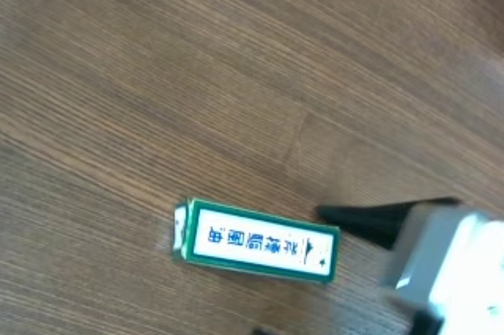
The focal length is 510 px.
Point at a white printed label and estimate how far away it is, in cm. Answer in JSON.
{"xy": [240, 239], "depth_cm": 27.5}
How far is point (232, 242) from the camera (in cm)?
27.3
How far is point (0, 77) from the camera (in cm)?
26.4
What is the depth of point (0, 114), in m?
0.264
